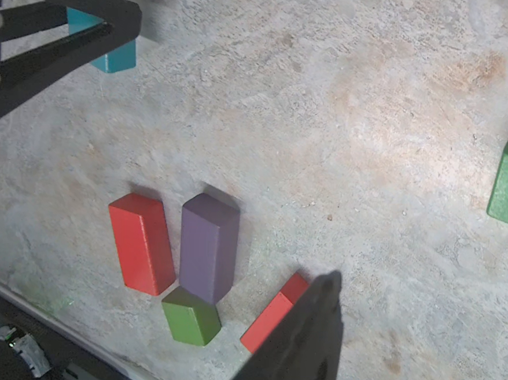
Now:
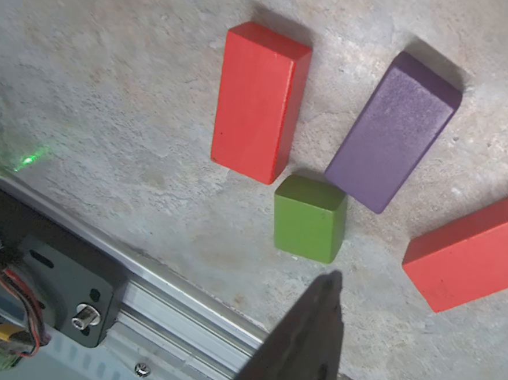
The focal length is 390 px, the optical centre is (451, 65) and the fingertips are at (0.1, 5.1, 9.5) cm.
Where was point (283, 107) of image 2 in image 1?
[146, 244]
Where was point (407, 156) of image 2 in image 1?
[211, 262]
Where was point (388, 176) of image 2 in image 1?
[207, 277]
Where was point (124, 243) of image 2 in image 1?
[116, 353]
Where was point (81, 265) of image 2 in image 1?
[91, 374]
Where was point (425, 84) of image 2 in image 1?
[201, 214]
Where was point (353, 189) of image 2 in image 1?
[195, 290]
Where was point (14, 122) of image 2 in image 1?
[47, 281]
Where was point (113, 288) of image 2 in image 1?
out of view
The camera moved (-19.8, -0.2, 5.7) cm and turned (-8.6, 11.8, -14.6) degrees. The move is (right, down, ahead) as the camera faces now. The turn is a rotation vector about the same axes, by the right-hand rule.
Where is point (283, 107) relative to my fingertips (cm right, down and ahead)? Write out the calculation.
In image 1: (146, 244)
Lens distortion: small
Without the rotation = (146, 244) rotated by (8.6, -11.8, 14.6) degrees = (-28, 103)
Shift in x = -28 - 283 = -311 px
Pixels from centre = -28 - 451 = -479 px
Depth = (focal length * move right - pixels from centre * move ahead) / shift = (390 * (-19.8) - (-479) * 5.7) / (-311) = (-7722 - (-2730.3)) / (-311) = -4991.7 / (-311) = 16.1 cm
Right of the camera = (x - centre x) * depth / focal length = (283 - 451) * 16.1 / 390 = -6.9 cm
Down from the camera = (y - centre y) * depth / focal length = (107 - 65) * 16.1 / 390 = 1.7 cm
From the fingertips = (right, down, depth) - fingertips = (-6.9, 1.7, 16.1) - (0.1, 5.1, 9.5) = (-7.0, -3.4, 6.6) cm
Between the fingers? no
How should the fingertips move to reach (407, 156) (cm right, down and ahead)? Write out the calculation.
In image 1: (211, 262)
Lens distortion: small
Without the rotation = (211, 262) rotated by (8.6, -11.8, 14.6) degrees = (59, 138)
Shift in x = 59 - 407 = -348 px
Pixels from centre = 59 - 451 = -392 px
Depth = (focal length * move right - pixels from centre * move ahead) / shift = (390 * (-19.8) - (-392) * 5.7) / (-348) = (-7722 - (-2234.4)) / (-348) = -5487.6 / (-348) = 15.8 cm
Right of the camera ~ -1.8 cm
Down from the camera ~ 3.4 cm
From the fingertips = (right, down, depth) - fingertips = (-1.8, 3.4, 15.8) - (0.1, 5.1, 9.5) = (-1.9, -1.7, 6.3) cm
Between the fingers? no
